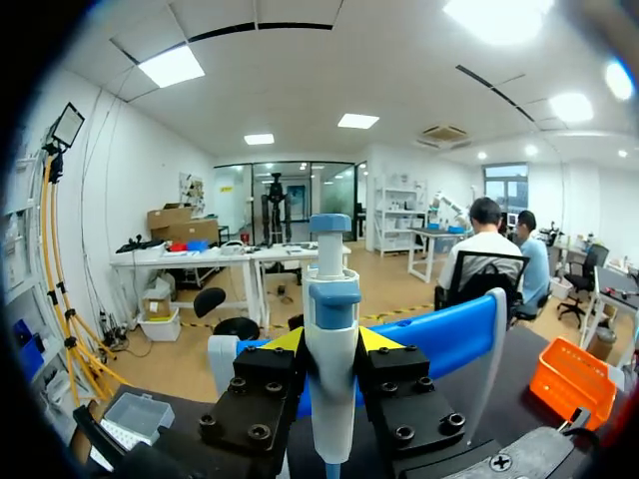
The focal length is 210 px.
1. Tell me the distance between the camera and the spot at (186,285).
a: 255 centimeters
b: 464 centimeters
a
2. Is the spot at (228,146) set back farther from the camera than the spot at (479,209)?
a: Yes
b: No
a
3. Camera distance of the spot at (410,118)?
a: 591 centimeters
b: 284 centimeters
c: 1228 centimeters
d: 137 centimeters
b
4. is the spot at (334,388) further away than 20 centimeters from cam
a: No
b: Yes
a
